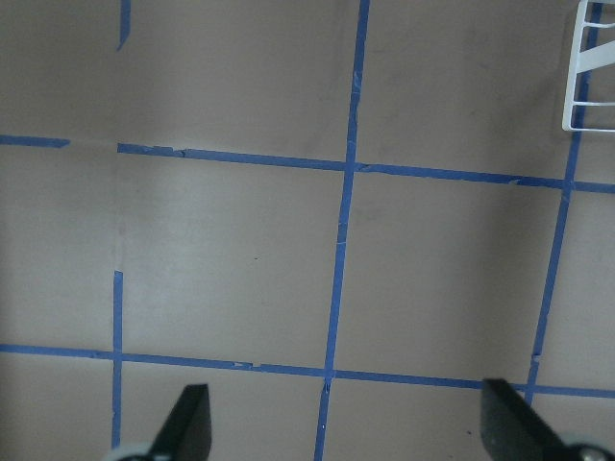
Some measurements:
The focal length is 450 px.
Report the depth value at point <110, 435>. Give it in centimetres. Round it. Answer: 53 cm.
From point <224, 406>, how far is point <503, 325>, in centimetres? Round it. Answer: 34 cm.
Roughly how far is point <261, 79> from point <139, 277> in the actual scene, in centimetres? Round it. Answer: 26 cm.
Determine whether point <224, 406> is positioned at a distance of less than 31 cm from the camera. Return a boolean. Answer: False
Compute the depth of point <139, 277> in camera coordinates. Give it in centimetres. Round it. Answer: 50 cm.
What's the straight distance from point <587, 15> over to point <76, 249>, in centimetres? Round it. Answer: 60 cm.
